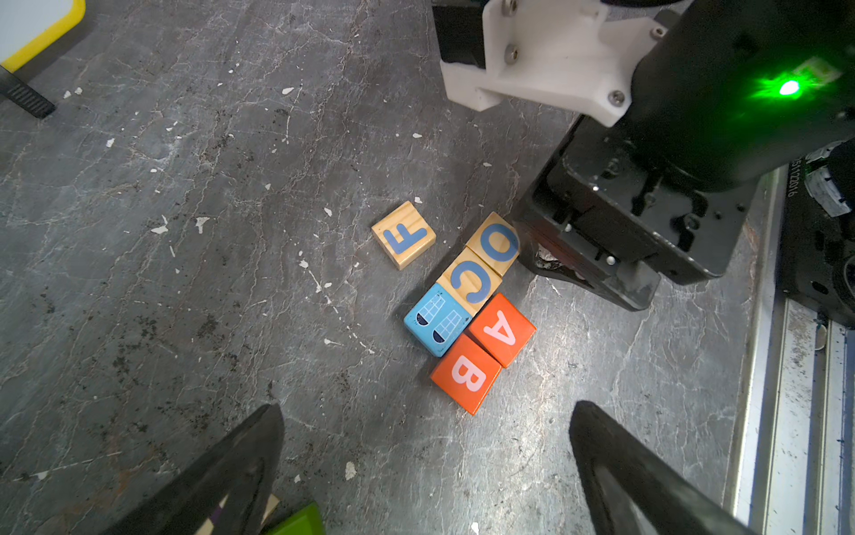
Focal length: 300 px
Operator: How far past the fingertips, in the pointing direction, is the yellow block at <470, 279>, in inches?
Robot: 3.7 inches
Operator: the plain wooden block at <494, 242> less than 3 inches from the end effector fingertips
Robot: no
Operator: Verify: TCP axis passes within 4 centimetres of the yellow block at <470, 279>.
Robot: yes
